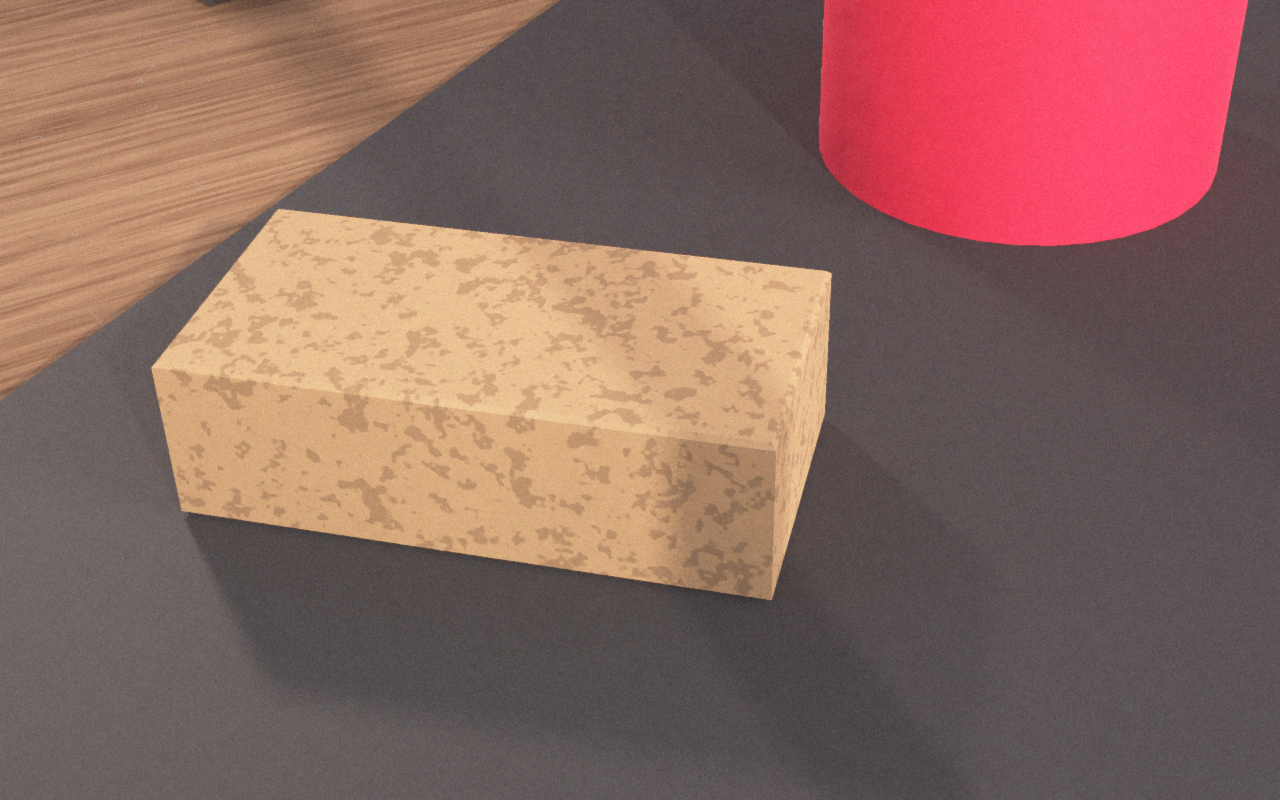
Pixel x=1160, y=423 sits 0.301 metres from the camera.
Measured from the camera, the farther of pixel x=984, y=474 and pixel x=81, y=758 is pixel x=984, y=474.
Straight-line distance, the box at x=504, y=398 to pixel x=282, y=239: 0.058 metres.
